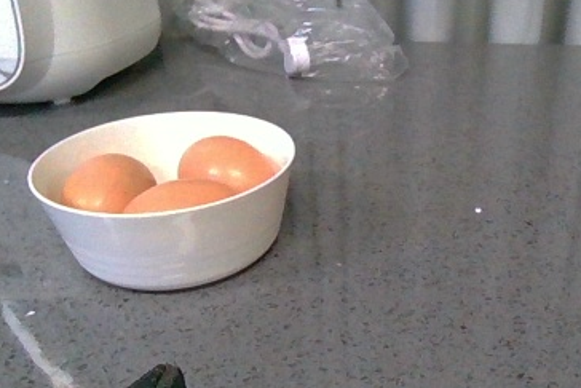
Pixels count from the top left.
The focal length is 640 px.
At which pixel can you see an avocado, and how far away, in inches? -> I don't see any avocado in this image.
